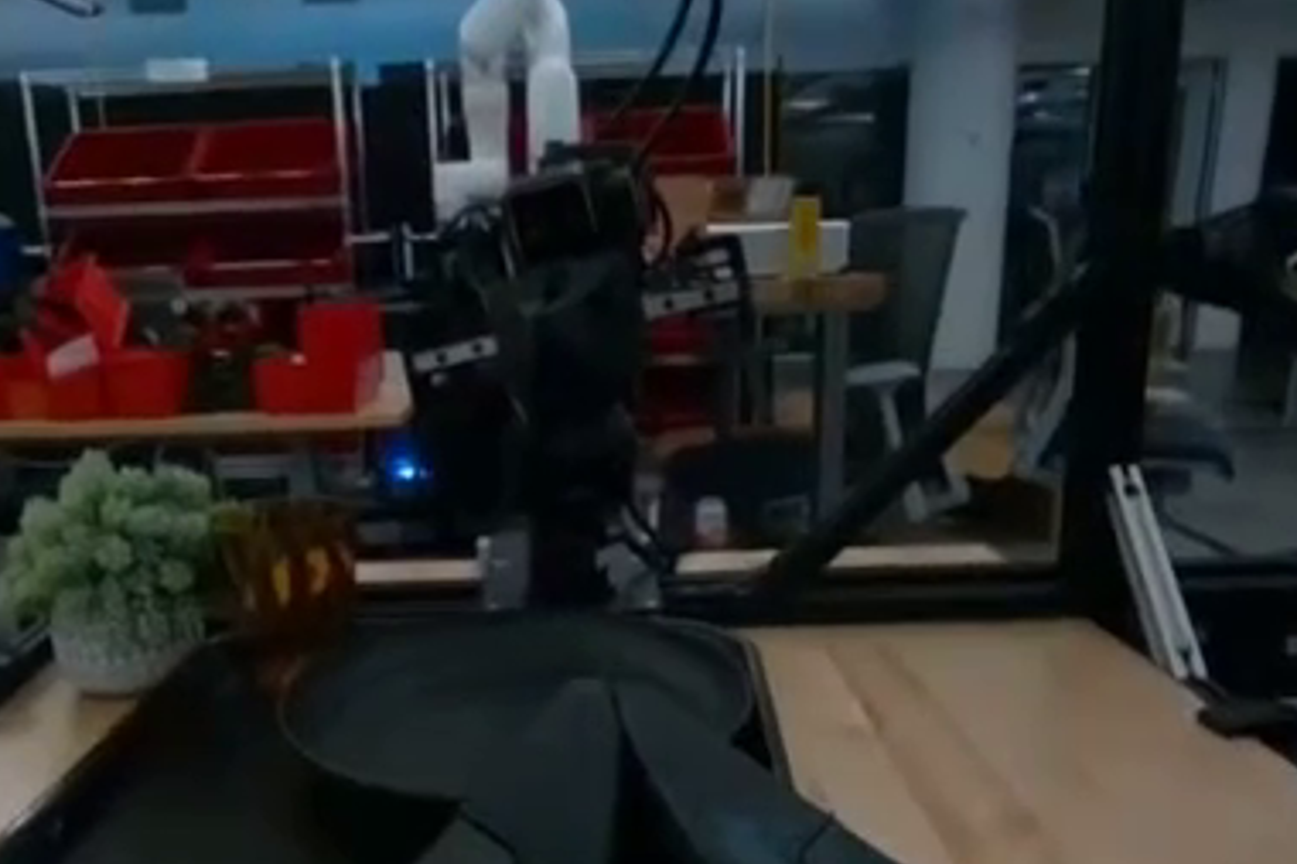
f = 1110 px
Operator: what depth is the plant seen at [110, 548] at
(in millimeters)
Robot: Roughly 638 millimeters.
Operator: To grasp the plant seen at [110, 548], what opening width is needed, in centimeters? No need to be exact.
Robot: It measures about 11 centimeters.
